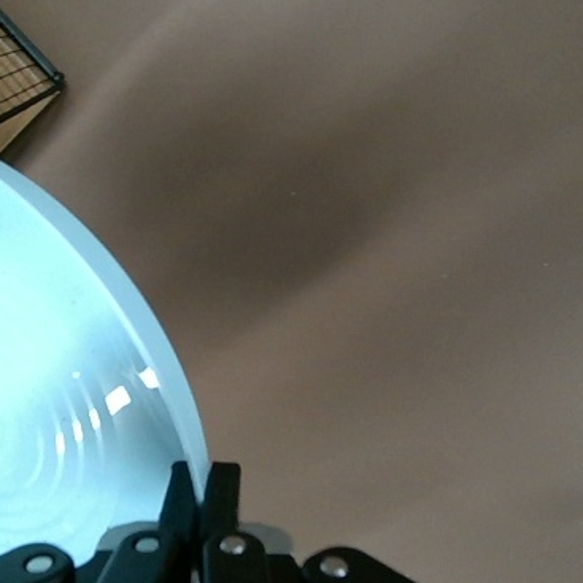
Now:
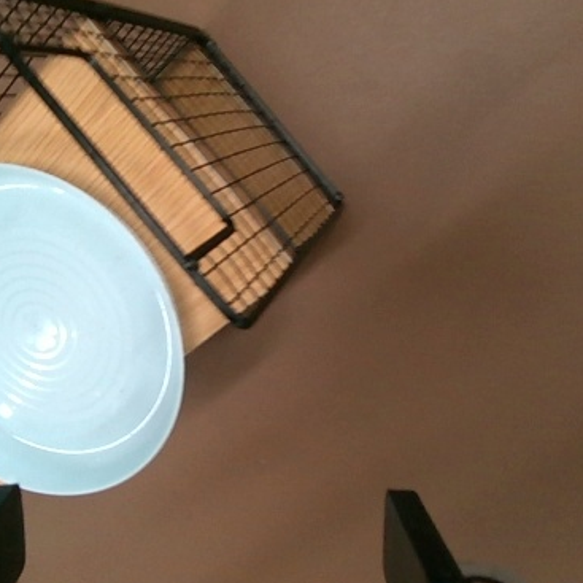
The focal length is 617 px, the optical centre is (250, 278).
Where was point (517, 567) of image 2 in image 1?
[259, 397]
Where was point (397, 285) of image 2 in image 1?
[127, 159]
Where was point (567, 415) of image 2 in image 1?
[283, 269]
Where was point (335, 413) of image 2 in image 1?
hidden
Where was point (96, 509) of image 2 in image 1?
out of view
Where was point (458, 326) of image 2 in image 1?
[184, 196]
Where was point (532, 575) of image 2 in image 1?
[271, 402]
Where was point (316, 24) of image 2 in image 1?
out of view
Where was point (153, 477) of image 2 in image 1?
out of view
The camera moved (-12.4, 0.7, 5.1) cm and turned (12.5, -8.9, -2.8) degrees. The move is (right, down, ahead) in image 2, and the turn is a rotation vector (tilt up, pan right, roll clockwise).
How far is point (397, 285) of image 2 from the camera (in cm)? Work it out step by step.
Match in image 1: (127, 159)
Lens distortion: small
With the camera's turn undone = (127, 159) rotated by (-12.5, 8.9, 2.8) degrees = (229, 293)
Disparity in x = 229 − 397 = -168 px
Pixels from centre = 229 − 250 = -21 px
Depth = (focal length × move right − pixels from centre × move ahead) / disparity = (617 × (-12.4) − (-21) × 5.1) / (-168) = (-7650.8 − (-107.1)) / (-168) = -7543.7 / (-168) = 44.9 cm
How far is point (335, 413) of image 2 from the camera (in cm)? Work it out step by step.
Match in image 1: hidden, so can't triangulate
Depth ≈ 48.6 cm
